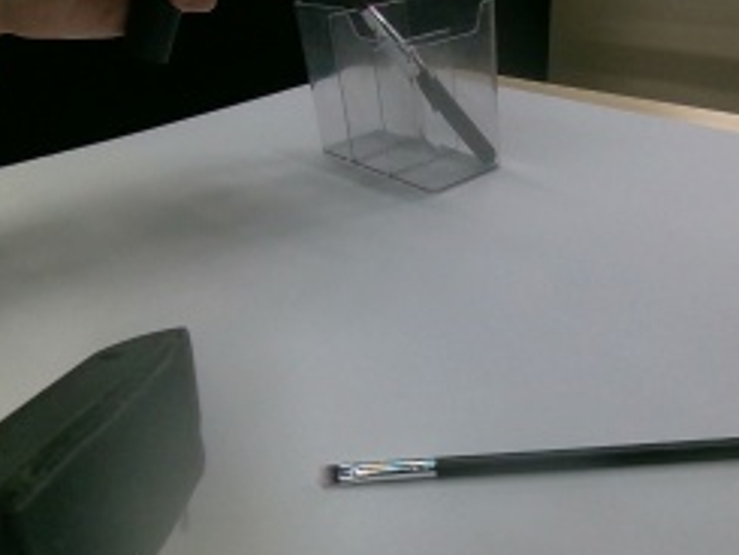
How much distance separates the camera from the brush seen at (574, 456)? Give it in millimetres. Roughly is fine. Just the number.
194
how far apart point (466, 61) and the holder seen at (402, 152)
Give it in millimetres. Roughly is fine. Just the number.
64
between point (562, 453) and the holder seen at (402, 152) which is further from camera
holder seen at (402, 152)
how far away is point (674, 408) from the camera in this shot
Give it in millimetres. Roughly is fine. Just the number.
207
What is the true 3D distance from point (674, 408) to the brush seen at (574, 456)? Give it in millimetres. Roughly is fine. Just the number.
43
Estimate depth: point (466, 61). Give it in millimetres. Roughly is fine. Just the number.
371
